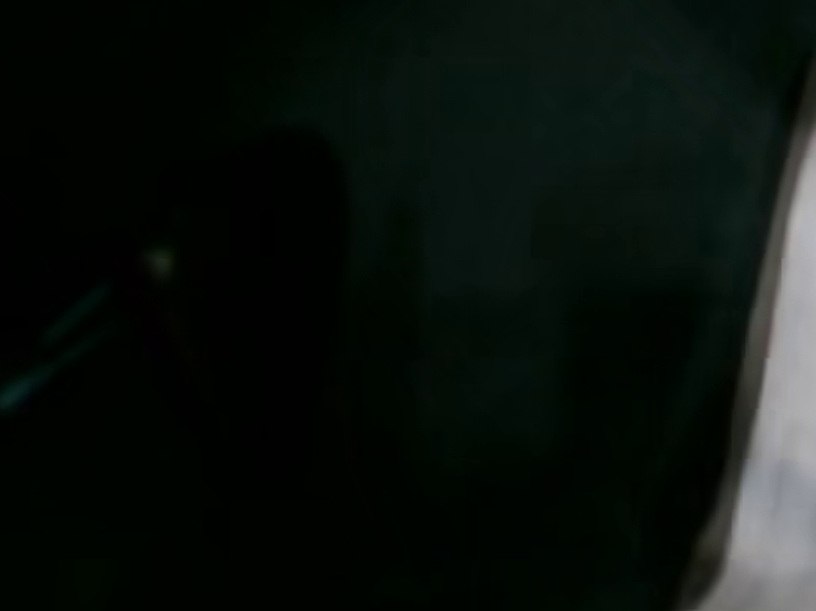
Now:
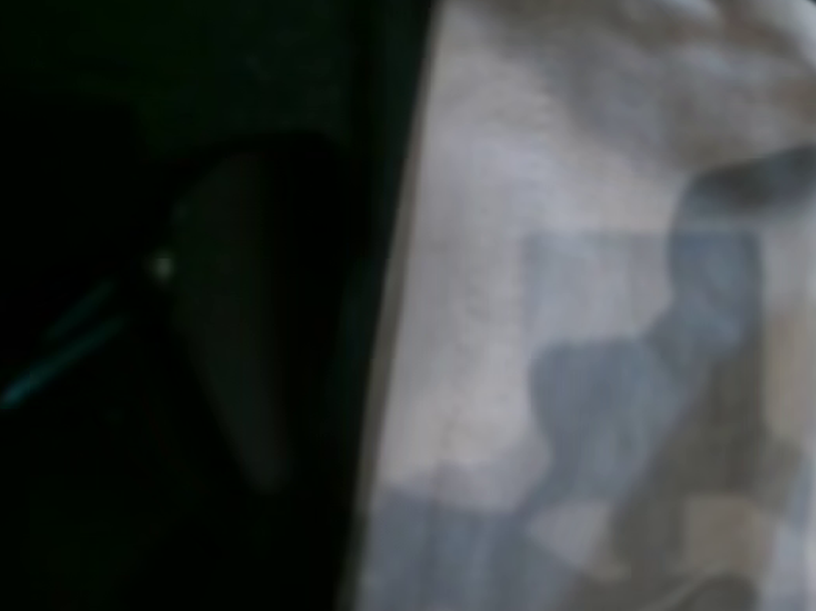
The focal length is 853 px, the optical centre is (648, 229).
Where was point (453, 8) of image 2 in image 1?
out of view
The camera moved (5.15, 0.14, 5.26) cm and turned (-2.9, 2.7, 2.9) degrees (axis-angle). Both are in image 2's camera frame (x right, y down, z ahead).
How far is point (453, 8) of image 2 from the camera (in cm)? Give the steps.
In image 1: out of view, so can't triangulate
Depth: about 12.4 cm
